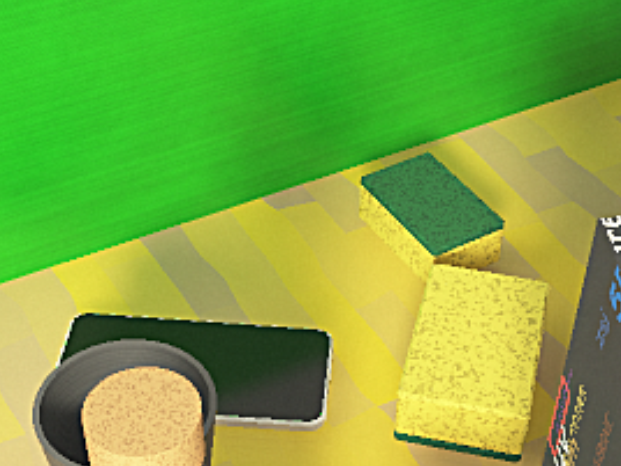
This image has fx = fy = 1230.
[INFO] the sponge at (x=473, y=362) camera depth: 681 millimeters
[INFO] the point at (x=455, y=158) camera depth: 888 millimeters
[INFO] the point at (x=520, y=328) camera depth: 703 millimeters
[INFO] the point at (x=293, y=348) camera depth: 732 millimeters
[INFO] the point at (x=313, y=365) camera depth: 722 millimeters
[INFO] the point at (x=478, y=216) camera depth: 785 millimeters
